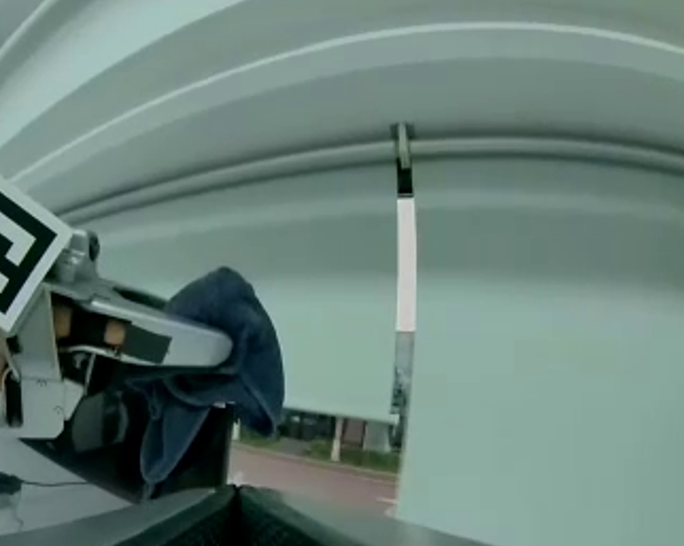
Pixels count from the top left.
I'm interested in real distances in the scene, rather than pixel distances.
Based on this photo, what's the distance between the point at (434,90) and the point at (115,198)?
99.2 centimetres
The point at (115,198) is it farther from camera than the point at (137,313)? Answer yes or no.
Yes
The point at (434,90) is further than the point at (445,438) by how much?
10.2 centimetres
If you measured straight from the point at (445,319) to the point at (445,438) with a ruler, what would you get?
22.3 centimetres
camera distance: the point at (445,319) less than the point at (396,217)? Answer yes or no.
Yes
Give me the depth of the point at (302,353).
66.4 centimetres
